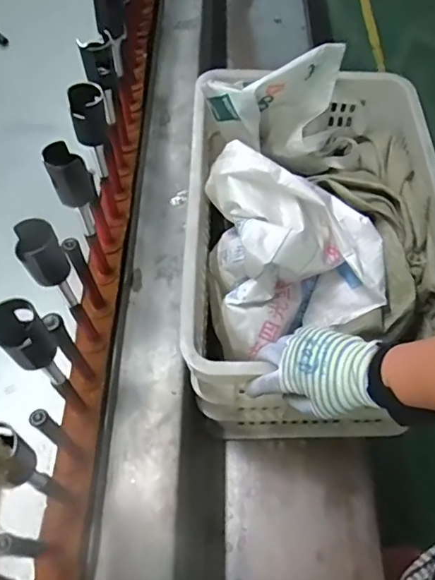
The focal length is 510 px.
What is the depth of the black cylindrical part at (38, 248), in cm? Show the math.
Edges: (24, 219), (55, 286)
Physical size ≈ 7.6 cm
Size in pixels = √((55 − 24)² + (286 − 219)²) = 74 px
Depth = focal length × physical size ÷ size in pixels = 510 × 7.6 ÷ 74 = 52.4 cm
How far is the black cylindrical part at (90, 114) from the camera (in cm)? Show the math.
Edges: (83, 82), (93, 146)
Physical size ≈ 8.3 cm
Size in pixels = √((93 − 83)² + (146 − 82)²) = 65 px
Depth = focal length × physical size ÷ size in pixels = 510 × 8.3 ÷ 65 = 65.1 cm
